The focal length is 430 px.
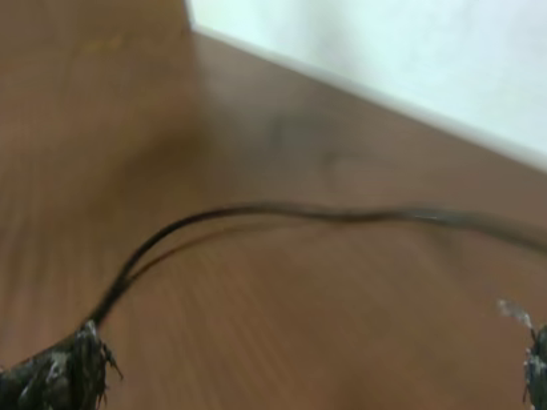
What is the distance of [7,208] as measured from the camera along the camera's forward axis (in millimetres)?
334

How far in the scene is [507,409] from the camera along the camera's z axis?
155 mm

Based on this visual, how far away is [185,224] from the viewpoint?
287 mm

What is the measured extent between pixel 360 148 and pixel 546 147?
0.434ft

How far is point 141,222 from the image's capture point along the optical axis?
0.968ft

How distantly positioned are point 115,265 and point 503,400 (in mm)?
212

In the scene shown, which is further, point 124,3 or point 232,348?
point 124,3

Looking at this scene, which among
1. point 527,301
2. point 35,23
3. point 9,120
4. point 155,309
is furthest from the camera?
point 35,23

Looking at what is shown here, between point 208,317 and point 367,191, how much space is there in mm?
139

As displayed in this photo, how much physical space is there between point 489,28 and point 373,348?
0.23m

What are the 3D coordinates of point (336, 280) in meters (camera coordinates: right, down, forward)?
(0.033, 0.040, 0.226)

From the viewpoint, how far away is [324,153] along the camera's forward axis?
13.53 inches

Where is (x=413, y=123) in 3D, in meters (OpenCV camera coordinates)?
(0.123, -0.072, 0.371)

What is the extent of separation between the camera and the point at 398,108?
0.40m

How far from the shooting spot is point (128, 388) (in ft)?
0.62

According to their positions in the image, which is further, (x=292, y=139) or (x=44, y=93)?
(x=44, y=93)

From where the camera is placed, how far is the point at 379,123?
1.244ft

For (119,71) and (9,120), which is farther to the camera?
(119,71)

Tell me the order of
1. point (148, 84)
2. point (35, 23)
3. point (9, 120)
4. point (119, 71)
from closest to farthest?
point (9, 120)
point (148, 84)
point (119, 71)
point (35, 23)

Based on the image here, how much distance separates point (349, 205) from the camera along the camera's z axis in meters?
0.28

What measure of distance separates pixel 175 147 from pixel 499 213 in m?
0.27

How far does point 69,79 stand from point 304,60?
33.3 cm

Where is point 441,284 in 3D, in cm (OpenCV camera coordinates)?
(8.5, 4.0, 21.2)
